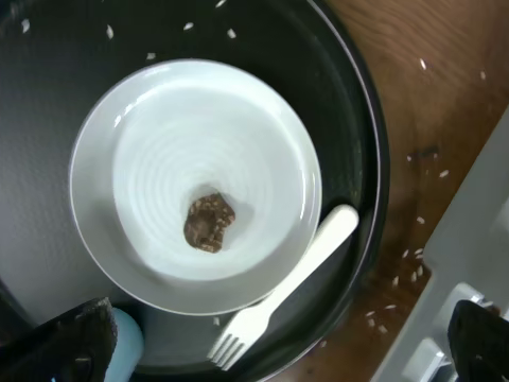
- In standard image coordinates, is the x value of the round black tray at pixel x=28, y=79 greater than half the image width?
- No
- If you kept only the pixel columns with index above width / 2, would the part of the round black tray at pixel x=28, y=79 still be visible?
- No
